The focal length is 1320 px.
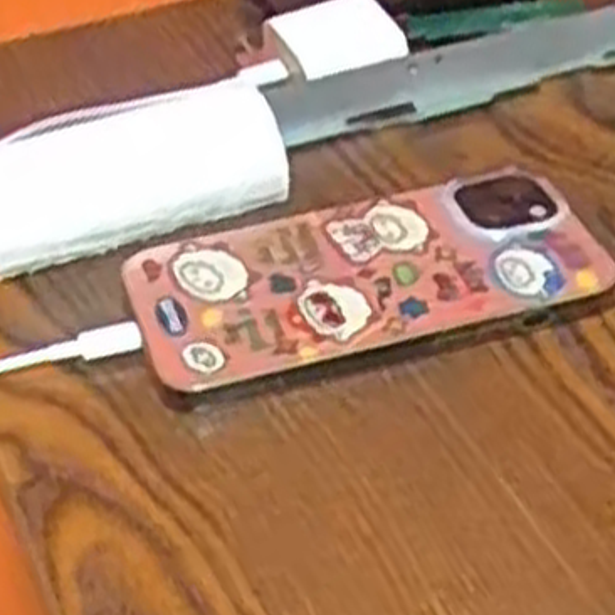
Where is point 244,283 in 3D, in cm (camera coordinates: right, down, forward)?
(-1.9, -0.7, 39.8)

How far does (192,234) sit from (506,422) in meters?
0.120

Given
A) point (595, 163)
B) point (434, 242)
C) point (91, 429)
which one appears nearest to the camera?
point (91, 429)

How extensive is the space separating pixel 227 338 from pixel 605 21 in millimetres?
219

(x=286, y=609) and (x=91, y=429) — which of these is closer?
(x=286, y=609)

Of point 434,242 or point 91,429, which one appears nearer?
point 91,429

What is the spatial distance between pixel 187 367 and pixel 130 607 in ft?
0.249

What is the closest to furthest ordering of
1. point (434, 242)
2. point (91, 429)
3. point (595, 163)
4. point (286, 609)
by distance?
point (286, 609), point (91, 429), point (434, 242), point (595, 163)

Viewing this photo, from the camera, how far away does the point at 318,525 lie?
33.6 cm

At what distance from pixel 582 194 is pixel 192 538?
0.184 meters

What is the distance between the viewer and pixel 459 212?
0.420 m

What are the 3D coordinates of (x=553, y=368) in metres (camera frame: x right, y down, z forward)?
(0.070, 0.018, 0.375)

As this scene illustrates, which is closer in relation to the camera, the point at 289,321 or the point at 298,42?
the point at 289,321

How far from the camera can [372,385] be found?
373 millimetres

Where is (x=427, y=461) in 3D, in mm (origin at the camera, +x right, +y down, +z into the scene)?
(32, 41, 349)

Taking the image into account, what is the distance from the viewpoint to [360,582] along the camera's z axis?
32.2 cm

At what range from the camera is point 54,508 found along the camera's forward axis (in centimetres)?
34.5

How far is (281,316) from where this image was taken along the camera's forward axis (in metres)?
0.384

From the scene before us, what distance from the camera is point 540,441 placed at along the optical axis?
1.161ft

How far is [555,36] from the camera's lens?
499 millimetres

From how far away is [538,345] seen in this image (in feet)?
1.253

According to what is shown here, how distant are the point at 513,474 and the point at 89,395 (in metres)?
0.123

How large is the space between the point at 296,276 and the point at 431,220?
0.160ft
